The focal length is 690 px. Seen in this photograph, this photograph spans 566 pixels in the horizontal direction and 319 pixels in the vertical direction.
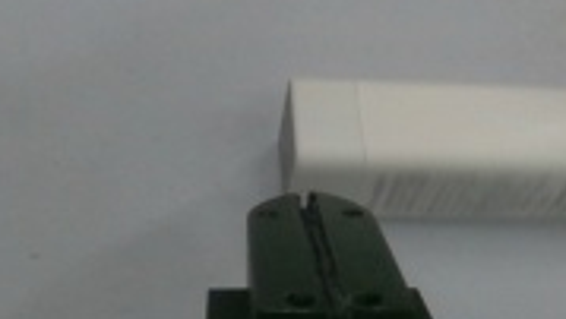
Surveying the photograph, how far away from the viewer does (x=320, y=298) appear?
0.080 m

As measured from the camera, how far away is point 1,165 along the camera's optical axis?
128mm

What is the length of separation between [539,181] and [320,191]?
4.4 centimetres

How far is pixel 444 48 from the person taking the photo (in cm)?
16.4

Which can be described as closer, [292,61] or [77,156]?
[77,156]

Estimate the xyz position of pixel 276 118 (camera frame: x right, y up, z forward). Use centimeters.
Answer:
(-0.2, 0.8, 14.5)

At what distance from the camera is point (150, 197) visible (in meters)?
0.130

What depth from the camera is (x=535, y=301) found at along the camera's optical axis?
0.130m

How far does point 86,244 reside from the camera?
12.2cm

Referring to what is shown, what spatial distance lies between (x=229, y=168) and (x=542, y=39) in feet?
0.279

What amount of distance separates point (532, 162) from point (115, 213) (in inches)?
3.09

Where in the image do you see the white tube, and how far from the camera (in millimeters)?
(535, 153), 131 millimeters

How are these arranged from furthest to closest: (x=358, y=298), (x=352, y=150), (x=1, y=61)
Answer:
(x=1, y=61)
(x=352, y=150)
(x=358, y=298)

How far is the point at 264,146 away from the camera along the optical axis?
0.461 feet

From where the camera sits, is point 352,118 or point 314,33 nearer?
point 352,118

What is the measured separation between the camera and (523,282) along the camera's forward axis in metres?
0.132

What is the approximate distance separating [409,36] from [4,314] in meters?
0.107

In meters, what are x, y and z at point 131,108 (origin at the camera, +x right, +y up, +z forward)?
(-0.031, 0.010, 0.140)
